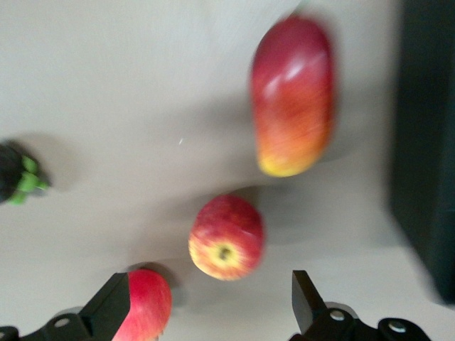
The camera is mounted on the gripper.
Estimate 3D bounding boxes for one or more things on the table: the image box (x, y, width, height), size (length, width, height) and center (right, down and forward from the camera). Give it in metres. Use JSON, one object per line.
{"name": "red mango", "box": [250, 14, 84, 163], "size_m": [0.109, 0.054, 0.058], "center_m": [0.046, -0.052, 0.207]}
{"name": "red apple", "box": [188, 195, 76, 86], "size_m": [0.060, 0.058, 0.064], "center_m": [0.001, 0.053, 0.253]}

